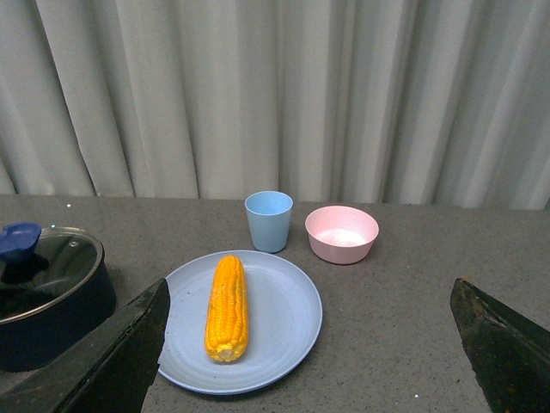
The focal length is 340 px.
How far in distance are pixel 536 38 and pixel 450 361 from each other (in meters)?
0.527

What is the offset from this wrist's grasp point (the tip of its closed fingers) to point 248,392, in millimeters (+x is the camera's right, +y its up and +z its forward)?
(-37, -172, 263)

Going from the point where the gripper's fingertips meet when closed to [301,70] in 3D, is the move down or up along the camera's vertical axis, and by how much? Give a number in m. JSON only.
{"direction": "up", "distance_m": 0.277}

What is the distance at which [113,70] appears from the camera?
0.628m

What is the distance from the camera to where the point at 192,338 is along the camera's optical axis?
1.372ft

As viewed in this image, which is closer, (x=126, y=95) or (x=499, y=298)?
(x=499, y=298)

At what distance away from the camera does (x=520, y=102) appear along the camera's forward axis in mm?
612

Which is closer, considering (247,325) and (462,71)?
(247,325)

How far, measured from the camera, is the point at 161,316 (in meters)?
0.093

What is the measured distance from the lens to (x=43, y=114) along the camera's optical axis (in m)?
0.650

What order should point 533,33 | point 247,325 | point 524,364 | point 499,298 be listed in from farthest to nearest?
1. point 533,33
2. point 499,298
3. point 247,325
4. point 524,364

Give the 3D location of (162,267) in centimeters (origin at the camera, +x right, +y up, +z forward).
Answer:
(-18.0, -9.0, 54.5)

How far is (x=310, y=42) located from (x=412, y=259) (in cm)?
40.4

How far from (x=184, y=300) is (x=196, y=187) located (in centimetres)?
32.1

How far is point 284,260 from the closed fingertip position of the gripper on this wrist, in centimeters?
41.5

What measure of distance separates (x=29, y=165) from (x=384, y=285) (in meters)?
0.759

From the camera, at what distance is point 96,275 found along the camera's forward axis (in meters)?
0.413

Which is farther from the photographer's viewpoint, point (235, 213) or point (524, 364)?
point (235, 213)

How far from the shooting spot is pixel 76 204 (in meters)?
0.723

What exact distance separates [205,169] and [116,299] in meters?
0.324

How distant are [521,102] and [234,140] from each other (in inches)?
20.93

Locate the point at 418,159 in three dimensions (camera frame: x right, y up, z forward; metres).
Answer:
(0.286, 0.102, 0.684)

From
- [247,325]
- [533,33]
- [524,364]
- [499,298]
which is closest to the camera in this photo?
[524,364]

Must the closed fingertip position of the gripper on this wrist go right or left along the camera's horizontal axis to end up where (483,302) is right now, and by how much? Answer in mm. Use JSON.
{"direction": "right", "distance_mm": 45}

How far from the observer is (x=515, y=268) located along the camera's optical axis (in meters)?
0.533

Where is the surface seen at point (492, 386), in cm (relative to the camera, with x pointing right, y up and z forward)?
(5.3, -4.3, 8.3)

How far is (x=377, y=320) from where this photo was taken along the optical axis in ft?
1.464
